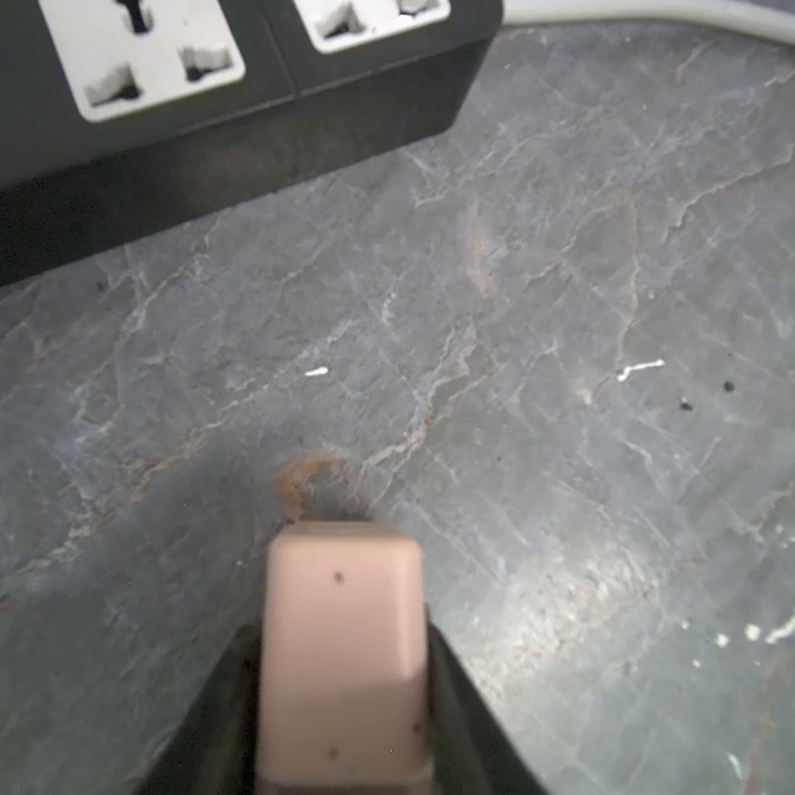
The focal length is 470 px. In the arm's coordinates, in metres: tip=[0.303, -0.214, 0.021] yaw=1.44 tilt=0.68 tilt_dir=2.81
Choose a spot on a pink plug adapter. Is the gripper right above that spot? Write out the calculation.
Pink plug adapter: at (343, 609)
Spot straight below the gripper: (335, 644)
Error right in the image ≈ -0.002 m
Error up in the image ≈ 0.011 m
Image right, in the arm's axes = (cos(yaw), sin(yaw)) = (cos(1.44), sin(1.44)) = (0.130, 0.991)
Image up, in the arm's axes = (-sin(yaw), cos(yaw)) = (-0.991, 0.130)
Move = error right × image right + error up × image up = -0.002 × (0.130, 0.991) + 0.011 × (-0.991, 0.130) = (-0.011, -0.001) m
Target = tip + move = (0.303, -0.214) + (-0.011, -0.001) = (0.292, -0.215) m
Distance to move = √((-0.011)² + (-0.001)²) = 0.011 m
Lined up (within 0.02 m)? 0.011 < 0.02, so yes
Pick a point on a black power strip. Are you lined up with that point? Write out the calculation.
Black power strip: at (72, 98)
Spot straight below the gripper: (335, 644)
Error right in the image ≈ -0.053 m
Error up in the image ≈ 0.099 m
Image right, in the arm's axes = (cos(yaw), sin(yaw)) = (cos(1.44), sin(1.44)) = (0.130, 0.991)
Image up, in the arm's axes = (-sin(yaw), cos(yaw)) = (-0.991, 0.130)
Move = error right × image right + error up × image up = -0.053 × (0.130, 0.991) + 0.099 × (-0.991, 0.130) = (-0.105, -0.040) m
Target = tip + move = (0.303, -0.214) + (-0.105, -0.040) = (0.198, -0.254) m
Distance to move = √((-0.105)² + (-0.040)²) = 0.112 m
Lined up (within 0.02 m)? 0.112 ≥ 0.02, so no
